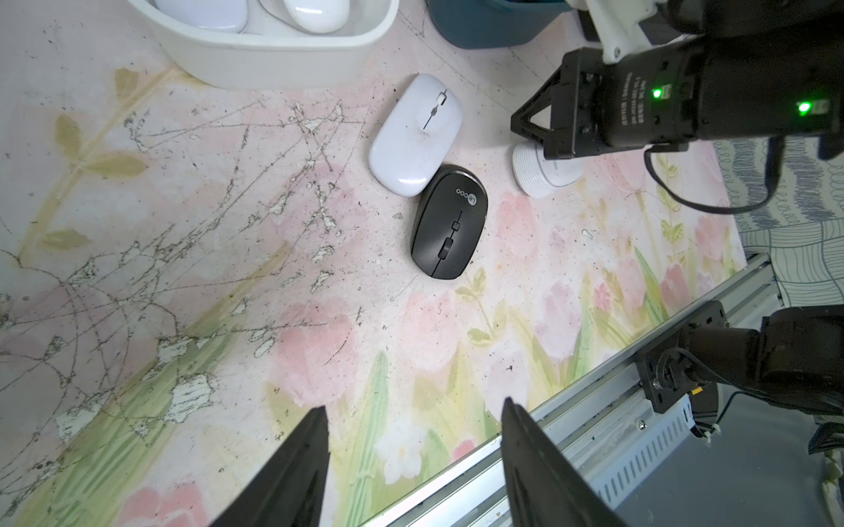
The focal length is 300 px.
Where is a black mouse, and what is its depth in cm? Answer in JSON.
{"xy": [452, 202], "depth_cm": 24.4}
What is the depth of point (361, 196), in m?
0.245
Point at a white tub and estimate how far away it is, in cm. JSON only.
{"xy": [323, 66], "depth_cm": 20.9}
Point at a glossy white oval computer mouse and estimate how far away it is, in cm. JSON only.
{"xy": [215, 20], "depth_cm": 20.1}
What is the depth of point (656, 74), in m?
0.180
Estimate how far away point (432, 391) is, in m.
0.251
